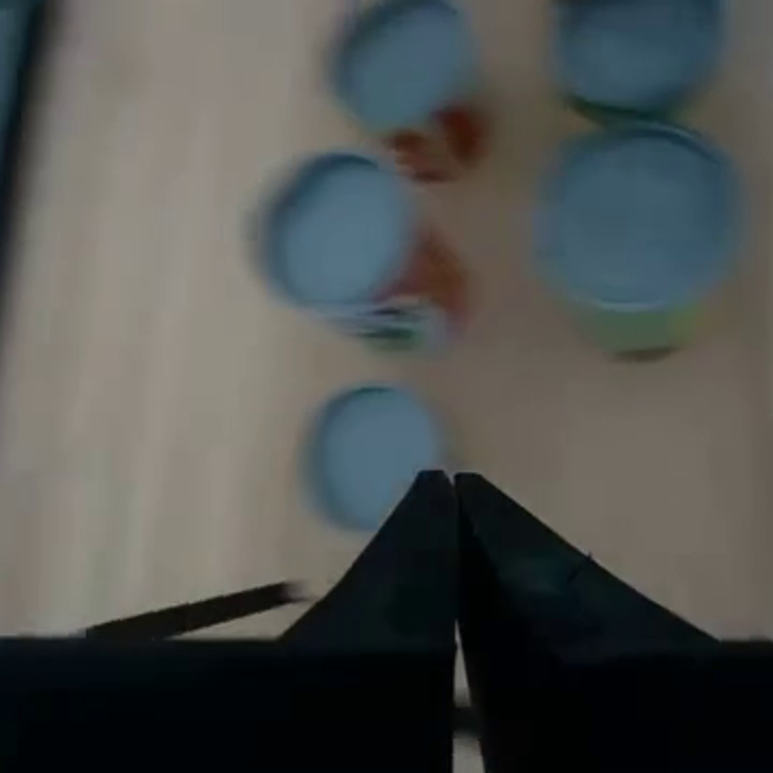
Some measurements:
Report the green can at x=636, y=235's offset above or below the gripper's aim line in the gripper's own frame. Move the gripper 2.7 cm up.
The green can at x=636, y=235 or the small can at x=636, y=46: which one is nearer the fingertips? The green can, it's closer.
